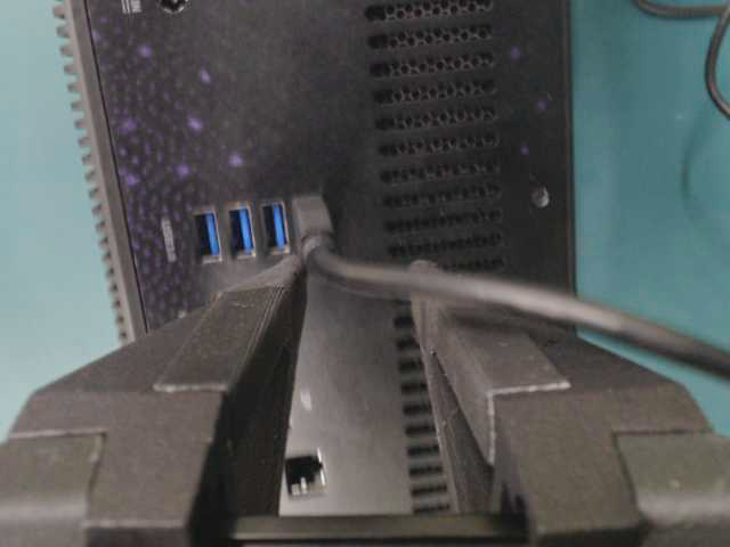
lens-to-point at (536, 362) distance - 9.8 cm
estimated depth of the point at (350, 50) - 17.1 cm
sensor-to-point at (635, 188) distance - 38.5 cm
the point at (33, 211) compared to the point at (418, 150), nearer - the point at (418, 150)
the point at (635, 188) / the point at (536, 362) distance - 31.6 cm
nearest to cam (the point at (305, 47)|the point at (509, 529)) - the point at (509, 529)
